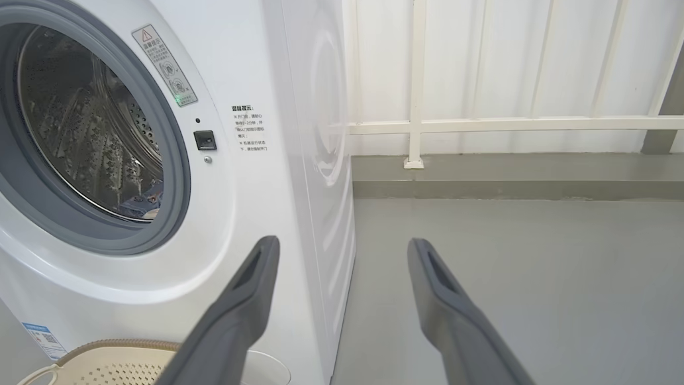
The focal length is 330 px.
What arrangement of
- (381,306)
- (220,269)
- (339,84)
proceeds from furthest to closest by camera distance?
(381,306) → (339,84) → (220,269)

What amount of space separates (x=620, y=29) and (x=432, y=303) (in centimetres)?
128.3

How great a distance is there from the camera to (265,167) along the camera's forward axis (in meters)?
0.341

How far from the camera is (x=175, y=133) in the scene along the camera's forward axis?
358 mm

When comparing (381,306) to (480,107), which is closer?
(381,306)

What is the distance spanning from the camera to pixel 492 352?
66mm

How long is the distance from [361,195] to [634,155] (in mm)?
1021

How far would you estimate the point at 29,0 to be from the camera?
11.90 inches

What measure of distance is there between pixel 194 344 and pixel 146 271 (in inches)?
18.87

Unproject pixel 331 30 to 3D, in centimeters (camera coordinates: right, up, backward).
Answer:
(-1.6, 25.8, -51.3)

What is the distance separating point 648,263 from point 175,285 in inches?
41.14

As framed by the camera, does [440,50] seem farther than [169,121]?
Yes

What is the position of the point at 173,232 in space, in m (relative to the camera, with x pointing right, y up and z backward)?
(-0.229, -0.055, -0.431)

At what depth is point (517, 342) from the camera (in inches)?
23.83

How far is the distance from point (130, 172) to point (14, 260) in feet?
0.850

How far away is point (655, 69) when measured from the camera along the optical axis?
0.986 metres

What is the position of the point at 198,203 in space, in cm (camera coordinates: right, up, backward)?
(-17.9, -1.3, -39.9)

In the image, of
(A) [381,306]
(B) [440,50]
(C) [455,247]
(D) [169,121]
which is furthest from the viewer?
(B) [440,50]

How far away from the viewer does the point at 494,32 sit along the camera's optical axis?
100.7cm

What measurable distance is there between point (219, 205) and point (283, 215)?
3.53 inches

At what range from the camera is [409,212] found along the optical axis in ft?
3.599

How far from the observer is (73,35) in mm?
311

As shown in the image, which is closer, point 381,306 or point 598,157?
point 381,306
